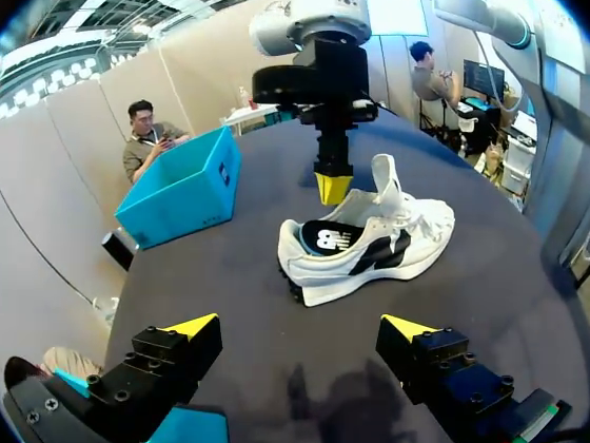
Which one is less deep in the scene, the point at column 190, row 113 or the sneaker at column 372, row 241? the sneaker at column 372, row 241
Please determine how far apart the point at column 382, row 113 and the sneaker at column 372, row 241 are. 81.9 centimetres
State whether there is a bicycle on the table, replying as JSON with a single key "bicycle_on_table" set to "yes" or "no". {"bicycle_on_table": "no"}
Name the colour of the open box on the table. Bright blue
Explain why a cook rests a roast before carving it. Resting lets the juices settle in the meat, so less is lost when it is carved.
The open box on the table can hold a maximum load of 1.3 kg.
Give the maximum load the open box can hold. 1.3 kg
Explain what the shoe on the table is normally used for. It is worn on the foot to protect and cushion it while walking or running.
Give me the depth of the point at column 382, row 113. 83.8 centimetres
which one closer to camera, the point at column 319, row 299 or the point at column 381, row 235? the point at column 381, row 235
